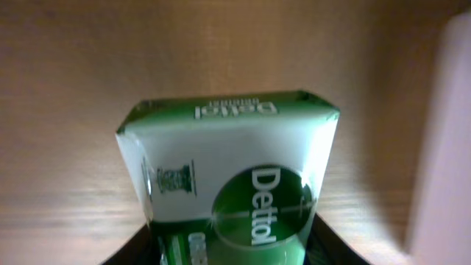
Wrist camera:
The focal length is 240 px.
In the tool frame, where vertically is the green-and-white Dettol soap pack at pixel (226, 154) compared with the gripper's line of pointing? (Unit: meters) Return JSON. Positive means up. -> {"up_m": 0.042}
